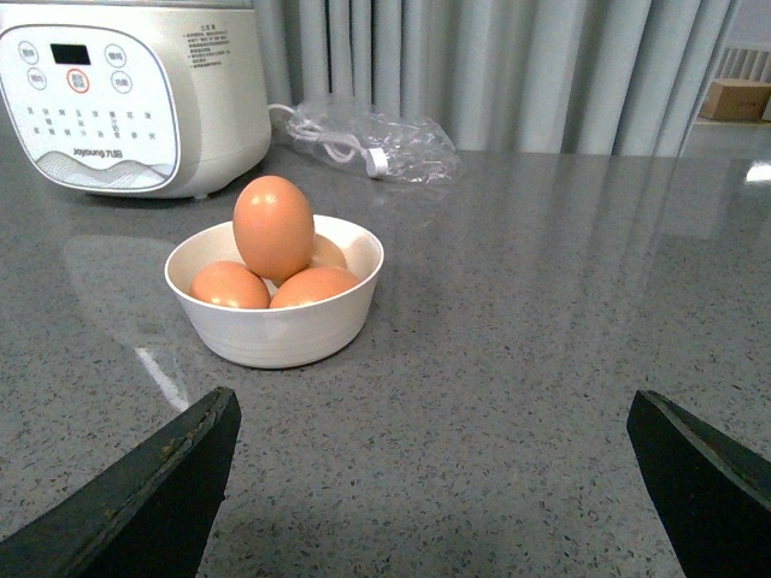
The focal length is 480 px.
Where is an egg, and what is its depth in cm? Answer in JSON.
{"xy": [225, 283], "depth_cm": 25.1}
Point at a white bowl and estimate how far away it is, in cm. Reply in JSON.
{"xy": [293, 336], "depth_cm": 23.5}
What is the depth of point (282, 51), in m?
0.616
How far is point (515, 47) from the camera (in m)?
0.629
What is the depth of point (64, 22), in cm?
35.8
